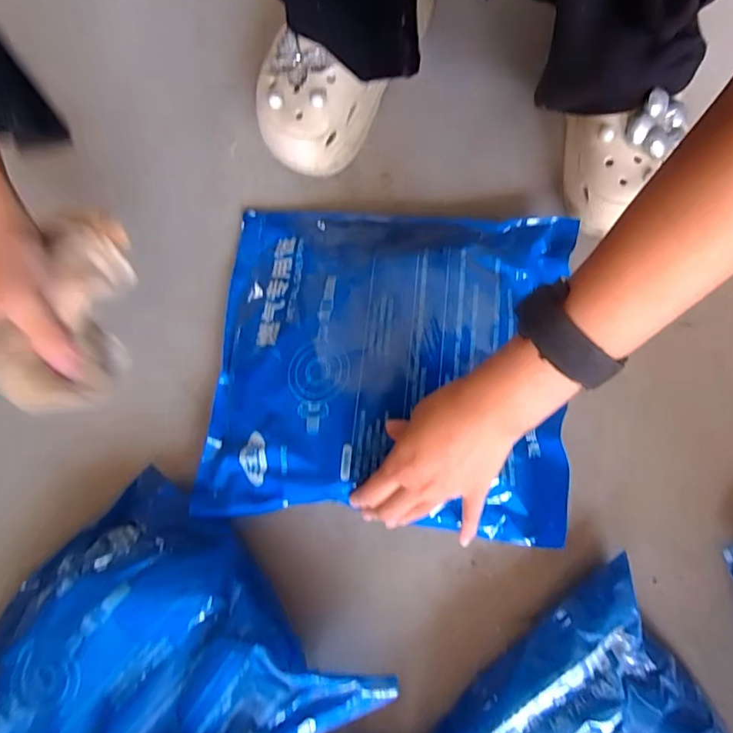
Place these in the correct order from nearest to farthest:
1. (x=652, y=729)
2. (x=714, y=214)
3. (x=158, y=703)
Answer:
(x=714, y=214)
(x=652, y=729)
(x=158, y=703)

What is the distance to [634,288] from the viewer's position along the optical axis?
196mm

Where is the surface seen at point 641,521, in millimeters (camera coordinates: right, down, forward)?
(232, 129, 370)

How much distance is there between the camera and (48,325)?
0.34m

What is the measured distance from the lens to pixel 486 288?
0.40m

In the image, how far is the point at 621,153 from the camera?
0.36 meters

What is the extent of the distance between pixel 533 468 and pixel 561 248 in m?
0.19

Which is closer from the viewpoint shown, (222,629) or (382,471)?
(382,471)

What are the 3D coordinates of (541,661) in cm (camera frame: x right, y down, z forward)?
(13.1, 21.8, 34.1)

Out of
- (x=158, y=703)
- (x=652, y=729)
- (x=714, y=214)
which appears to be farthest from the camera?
(x=158, y=703)

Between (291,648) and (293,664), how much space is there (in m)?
0.01

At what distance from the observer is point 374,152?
485mm

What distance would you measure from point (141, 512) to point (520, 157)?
1.533 ft

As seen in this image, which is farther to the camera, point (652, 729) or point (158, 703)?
point (158, 703)

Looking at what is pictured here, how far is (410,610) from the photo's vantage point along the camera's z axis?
1.283 ft

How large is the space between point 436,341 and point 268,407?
0.488 feet

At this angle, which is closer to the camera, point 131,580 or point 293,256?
point 131,580

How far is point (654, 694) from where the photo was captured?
1.052 ft

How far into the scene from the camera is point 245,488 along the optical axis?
1.344 ft

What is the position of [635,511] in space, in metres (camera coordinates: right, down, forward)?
(0.228, 0.122, 0.373)

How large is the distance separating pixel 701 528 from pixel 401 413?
27.1cm

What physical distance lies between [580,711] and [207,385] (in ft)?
1.30

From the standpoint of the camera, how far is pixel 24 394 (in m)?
0.33
